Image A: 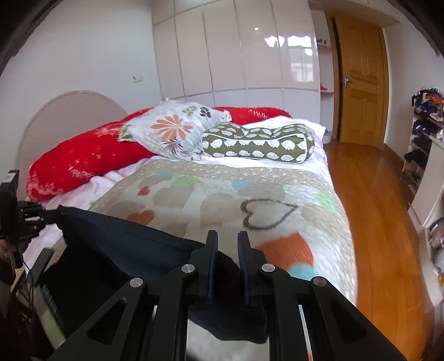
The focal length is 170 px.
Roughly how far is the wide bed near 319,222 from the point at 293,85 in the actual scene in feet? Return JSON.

{"result_ft": 6.0}

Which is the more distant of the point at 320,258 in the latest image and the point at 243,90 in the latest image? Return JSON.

{"result": "point at 243,90 in the latest image"}

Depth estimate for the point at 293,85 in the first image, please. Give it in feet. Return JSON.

{"result_ft": 5.0}

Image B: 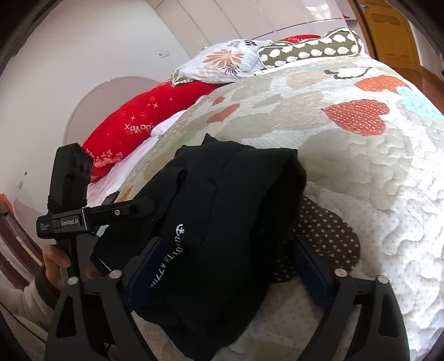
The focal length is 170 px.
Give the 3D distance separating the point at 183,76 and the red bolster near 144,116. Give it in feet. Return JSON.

{"result_ft": 0.9}

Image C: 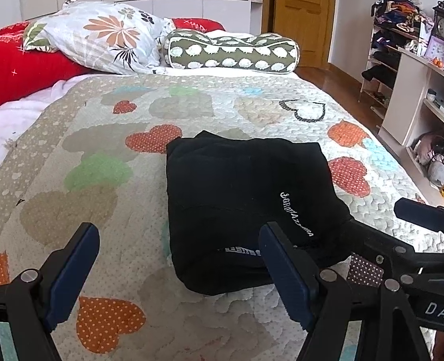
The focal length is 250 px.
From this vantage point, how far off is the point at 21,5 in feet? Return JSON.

{"result_ft": 4.1}

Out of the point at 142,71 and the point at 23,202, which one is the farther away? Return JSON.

{"result": "point at 142,71"}

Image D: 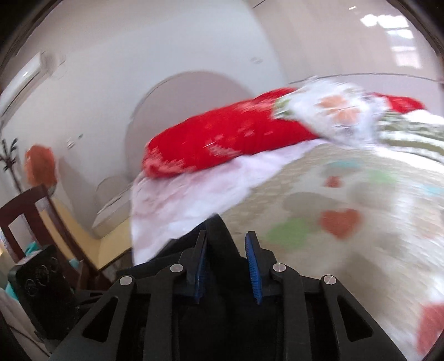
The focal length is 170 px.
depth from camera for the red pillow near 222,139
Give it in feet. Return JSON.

{"result_ft": 2.3}

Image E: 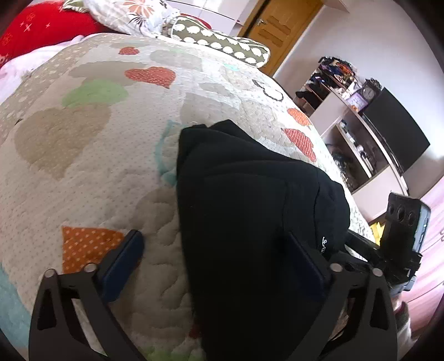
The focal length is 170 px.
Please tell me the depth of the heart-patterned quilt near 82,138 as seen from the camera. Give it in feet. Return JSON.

{"result_ft": 0.4}

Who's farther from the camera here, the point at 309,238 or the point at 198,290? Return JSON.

{"result": "point at 309,238"}

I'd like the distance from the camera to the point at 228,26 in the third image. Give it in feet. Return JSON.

{"result_ft": 6.1}

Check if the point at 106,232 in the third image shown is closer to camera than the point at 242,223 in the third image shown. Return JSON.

{"result": false}

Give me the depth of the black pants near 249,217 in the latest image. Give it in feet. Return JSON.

{"result_ft": 0.4}

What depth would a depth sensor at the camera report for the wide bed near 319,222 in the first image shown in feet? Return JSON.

{"result_ft": 1.0}

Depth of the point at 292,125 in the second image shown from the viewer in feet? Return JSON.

{"result_ft": 0.6}

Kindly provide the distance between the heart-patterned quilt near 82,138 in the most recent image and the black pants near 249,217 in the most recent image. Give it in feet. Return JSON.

{"result_ft": 0.5}

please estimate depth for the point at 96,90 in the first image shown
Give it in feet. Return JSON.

{"result_ft": 3.8}

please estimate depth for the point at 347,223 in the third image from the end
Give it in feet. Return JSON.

{"result_ft": 0.5}

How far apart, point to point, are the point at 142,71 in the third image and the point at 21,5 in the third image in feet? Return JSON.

{"result_ft": 7.0}

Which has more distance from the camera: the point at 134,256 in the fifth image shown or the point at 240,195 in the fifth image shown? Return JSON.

{"result": "point at 240,195 in the fifth image shown"}

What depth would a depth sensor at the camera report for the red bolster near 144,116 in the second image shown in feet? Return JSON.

{"result_ft": 2.3}

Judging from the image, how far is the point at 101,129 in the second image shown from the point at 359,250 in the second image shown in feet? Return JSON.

{"result_ft": 3.4}

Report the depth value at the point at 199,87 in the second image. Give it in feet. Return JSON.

{"result_ft": 2.3}

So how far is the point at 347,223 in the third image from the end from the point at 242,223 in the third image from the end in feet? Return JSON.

{"result_ft": 0.3}

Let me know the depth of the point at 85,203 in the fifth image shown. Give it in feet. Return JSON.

{"result_ft": 0.3}

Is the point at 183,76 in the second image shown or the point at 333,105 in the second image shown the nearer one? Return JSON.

{"result": "point at 333,105 in the second image shown"}

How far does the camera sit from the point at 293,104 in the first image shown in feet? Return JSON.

{"result_ft": 5.4}

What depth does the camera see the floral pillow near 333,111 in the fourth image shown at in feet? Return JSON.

{"result_ft": 1.6}

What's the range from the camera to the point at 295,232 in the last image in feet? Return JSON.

{"result_ft": 0.4}

